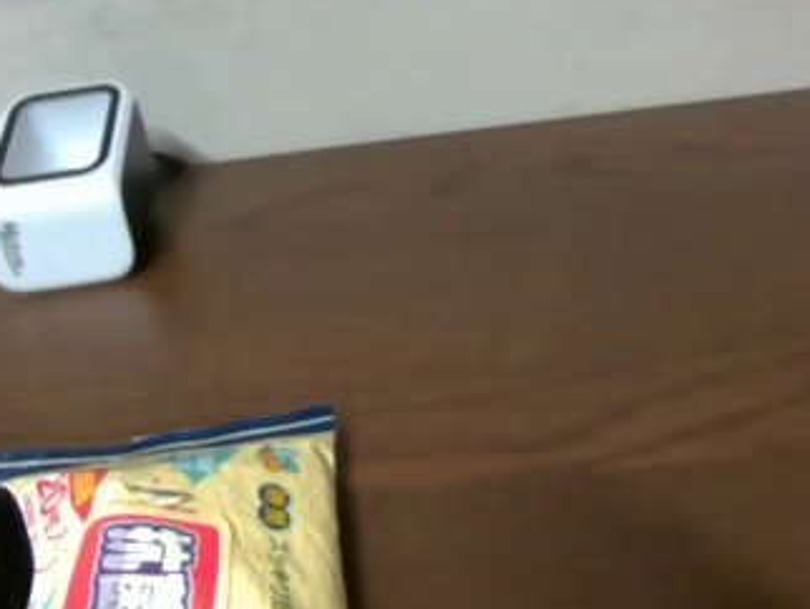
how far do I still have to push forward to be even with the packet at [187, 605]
Still 99 millimetres.
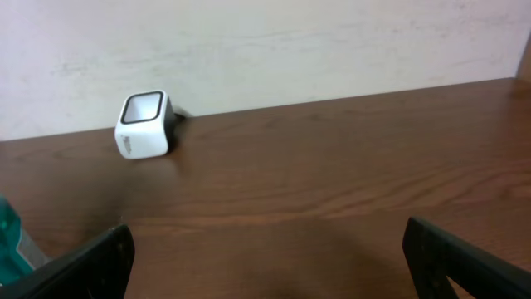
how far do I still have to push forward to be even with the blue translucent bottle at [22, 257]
Still 83 millimetres.
